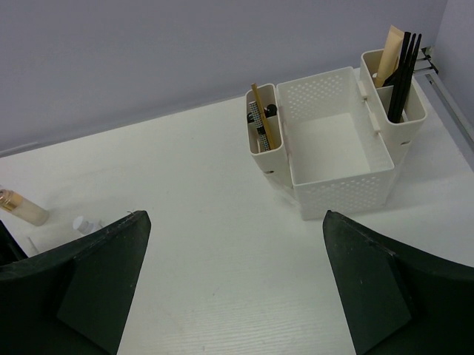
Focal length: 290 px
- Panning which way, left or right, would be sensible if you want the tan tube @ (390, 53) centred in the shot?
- Right.
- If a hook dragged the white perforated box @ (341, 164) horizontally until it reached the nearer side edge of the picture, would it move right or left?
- Right.
